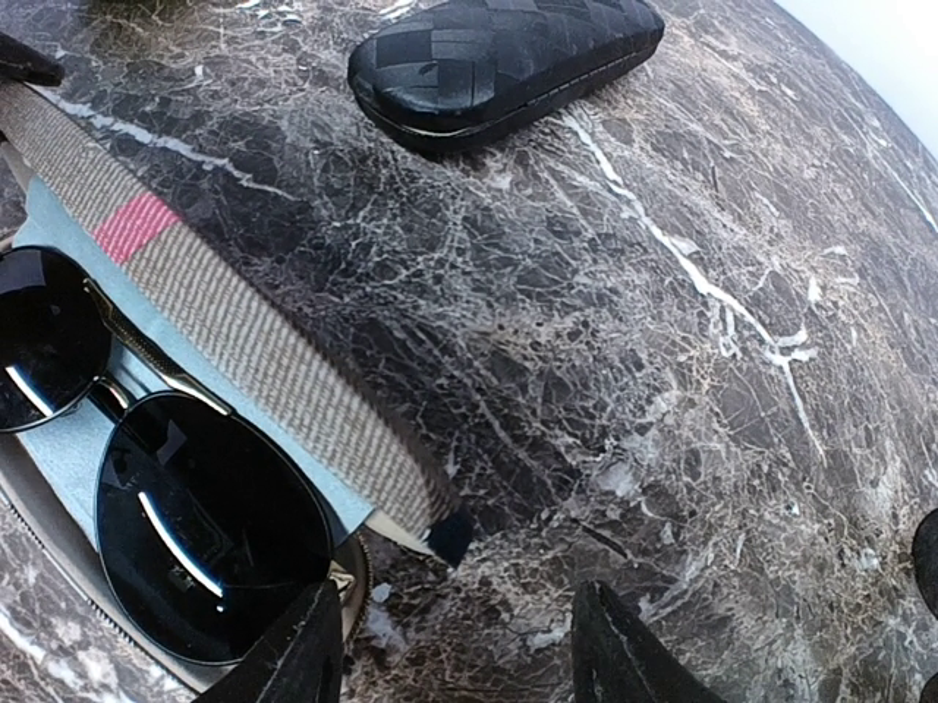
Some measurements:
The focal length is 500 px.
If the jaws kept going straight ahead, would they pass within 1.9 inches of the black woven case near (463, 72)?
no
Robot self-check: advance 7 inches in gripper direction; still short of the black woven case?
no
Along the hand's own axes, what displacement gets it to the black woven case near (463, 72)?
0.1 inches to the right, 4.2 inches up and 4.3 inches forward
